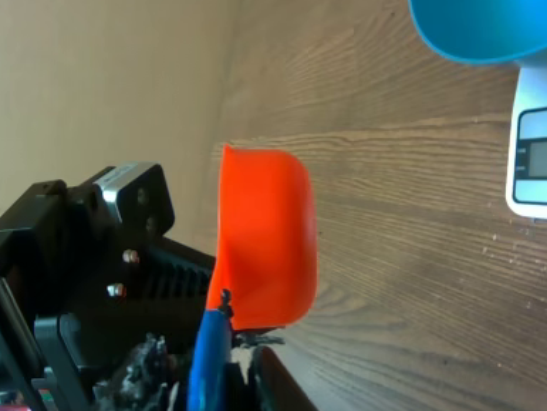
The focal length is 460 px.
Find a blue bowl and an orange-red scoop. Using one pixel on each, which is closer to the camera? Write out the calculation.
Blue bowl: at (522, 3), depth ≈ 26.4 cm
Orange-red scoop: at (266, 269), depth ≈ 14.5 cm
Depths: 14.5 < 26.4
Closer to the camera: orange-red scoop
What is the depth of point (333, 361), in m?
0.437
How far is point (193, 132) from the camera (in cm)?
95.5
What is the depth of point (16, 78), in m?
0.842
